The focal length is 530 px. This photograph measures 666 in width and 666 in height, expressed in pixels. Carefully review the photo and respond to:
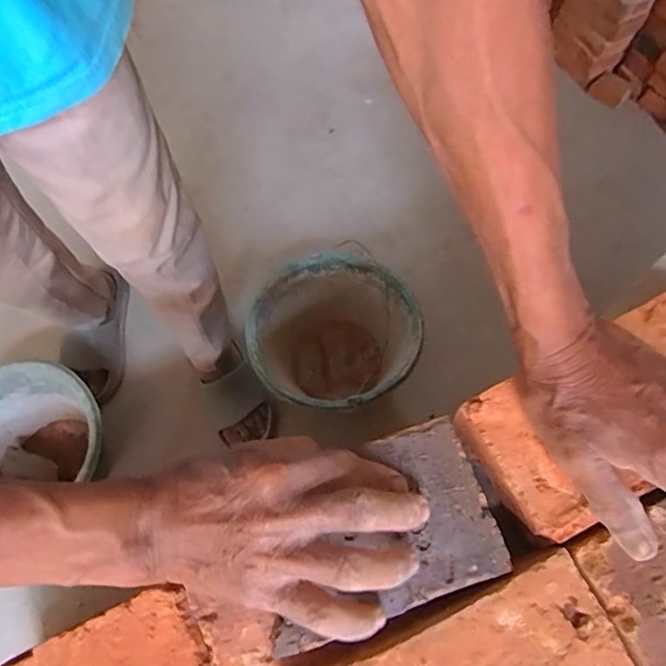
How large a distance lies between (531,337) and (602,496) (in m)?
0.096

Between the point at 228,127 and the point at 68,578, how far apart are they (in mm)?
1106

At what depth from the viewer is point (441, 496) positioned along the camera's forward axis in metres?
0.319

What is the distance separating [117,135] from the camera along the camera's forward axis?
0.479 m

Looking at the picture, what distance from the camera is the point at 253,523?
10.41 inches

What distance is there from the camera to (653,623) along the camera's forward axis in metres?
0.288

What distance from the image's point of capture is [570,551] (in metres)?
0.306

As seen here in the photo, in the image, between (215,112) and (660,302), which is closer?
(660,302)

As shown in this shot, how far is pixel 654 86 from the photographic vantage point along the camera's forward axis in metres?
1.138

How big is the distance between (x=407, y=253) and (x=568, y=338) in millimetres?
840

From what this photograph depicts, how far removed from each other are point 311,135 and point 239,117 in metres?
0.172

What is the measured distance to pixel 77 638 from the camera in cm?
34.5

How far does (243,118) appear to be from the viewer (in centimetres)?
121.7

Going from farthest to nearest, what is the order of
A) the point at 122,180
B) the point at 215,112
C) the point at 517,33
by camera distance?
the point at 215,112 > the point at 122,180 > the point at 517,33

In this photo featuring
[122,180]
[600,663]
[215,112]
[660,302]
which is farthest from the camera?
[215,112]

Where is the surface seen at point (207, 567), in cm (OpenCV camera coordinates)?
(-6.7, 12.5, 28.1)

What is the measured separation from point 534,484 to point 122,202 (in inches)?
18.08

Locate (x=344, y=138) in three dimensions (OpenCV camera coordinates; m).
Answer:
(0.027, -0.446, 1.208)

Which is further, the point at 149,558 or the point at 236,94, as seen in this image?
the point at 236,94

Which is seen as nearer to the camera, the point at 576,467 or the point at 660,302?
the point at 576,467

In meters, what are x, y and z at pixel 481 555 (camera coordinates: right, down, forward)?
(0.086, 0.130, 0.307)

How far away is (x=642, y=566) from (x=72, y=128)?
53.1 cm

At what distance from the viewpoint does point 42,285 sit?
0.701m
